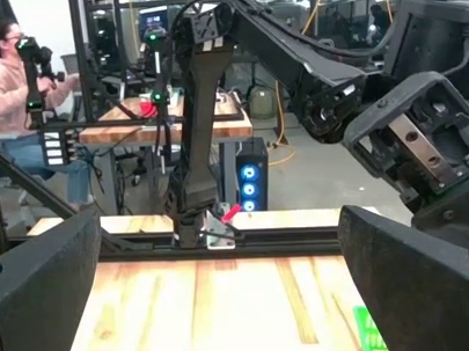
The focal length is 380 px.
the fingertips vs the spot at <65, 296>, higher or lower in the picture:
Higher
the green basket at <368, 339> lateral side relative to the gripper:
Right
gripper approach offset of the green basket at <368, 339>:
260 millimetres
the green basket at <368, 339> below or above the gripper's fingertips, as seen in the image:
Below
